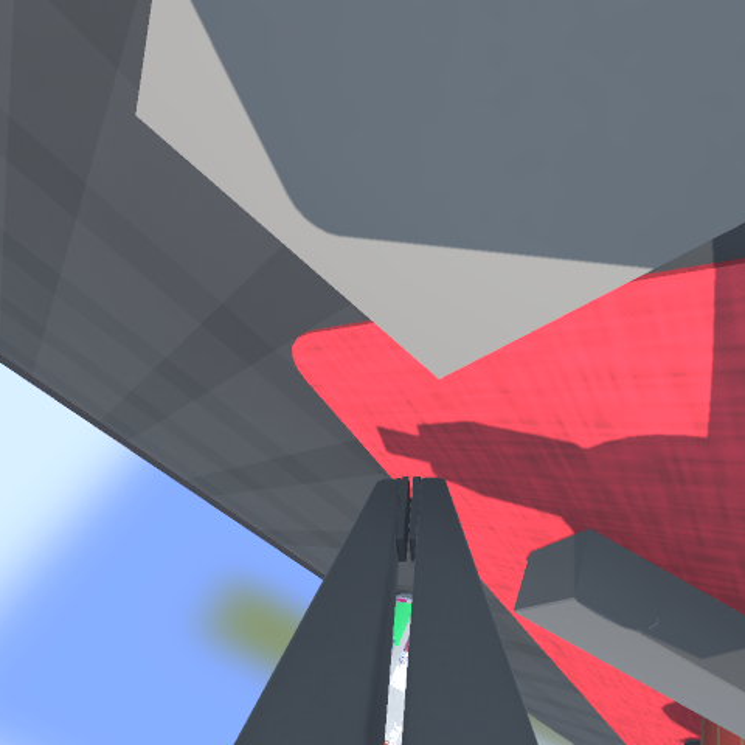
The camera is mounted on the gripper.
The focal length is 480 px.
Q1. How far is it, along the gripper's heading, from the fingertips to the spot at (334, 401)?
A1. Around 3.4 cm

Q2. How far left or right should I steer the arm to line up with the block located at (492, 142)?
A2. Right by 1.0 cm

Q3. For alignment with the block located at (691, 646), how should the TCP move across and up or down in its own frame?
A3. Right by 7.5 cm, down by 4.8 cm

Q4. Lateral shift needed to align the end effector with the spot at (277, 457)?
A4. Left by 6.3 cm

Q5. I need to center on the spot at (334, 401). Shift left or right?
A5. Left

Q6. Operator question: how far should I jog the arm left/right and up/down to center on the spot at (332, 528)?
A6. Left by 4.9 cm, down by 11.2 cm

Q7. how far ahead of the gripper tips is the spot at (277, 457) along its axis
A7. Around 7.3 cm

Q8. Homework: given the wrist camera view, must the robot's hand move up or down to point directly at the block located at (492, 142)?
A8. Up

